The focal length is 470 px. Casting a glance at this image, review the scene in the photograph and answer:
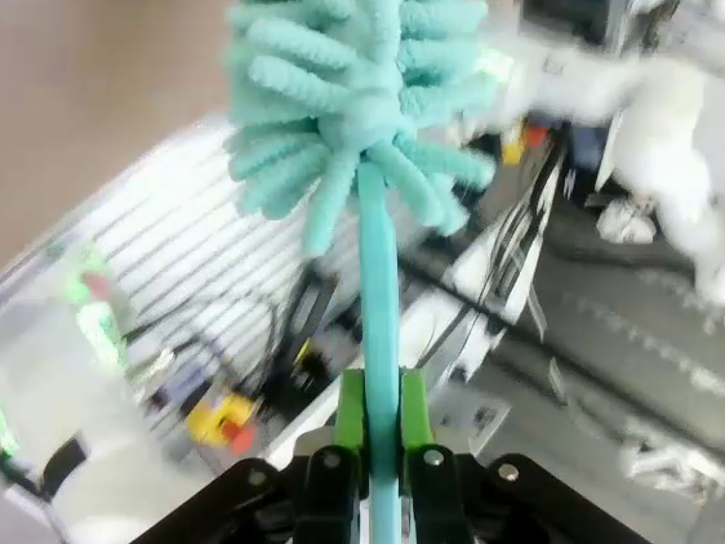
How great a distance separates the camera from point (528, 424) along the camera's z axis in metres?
2.42

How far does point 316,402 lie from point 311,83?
68.4 centimetres

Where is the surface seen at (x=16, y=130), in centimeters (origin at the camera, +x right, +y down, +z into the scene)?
(-19.8, -8.1, 20.6)

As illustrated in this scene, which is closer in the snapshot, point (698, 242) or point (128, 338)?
point (128, 338)

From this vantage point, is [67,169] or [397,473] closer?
[397,473]

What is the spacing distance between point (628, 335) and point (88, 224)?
10.245 feet

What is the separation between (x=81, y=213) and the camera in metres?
0.40

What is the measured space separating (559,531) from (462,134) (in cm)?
83.0

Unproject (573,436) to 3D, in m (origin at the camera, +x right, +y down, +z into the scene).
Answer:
(1.176, 0.919, 2.323)

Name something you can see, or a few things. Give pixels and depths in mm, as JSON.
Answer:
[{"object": "teal fluffy duster", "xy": [363, 66], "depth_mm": 94}]

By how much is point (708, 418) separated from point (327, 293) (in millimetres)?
2783

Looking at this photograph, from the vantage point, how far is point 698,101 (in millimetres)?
569

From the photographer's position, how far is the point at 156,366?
0.50 meters

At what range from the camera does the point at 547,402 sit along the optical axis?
2.48 meters

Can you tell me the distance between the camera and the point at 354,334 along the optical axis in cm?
81.4

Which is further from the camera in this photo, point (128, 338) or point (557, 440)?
point (557, 440)

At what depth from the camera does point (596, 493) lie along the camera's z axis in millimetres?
2077

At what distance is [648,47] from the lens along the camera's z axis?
1.58 m
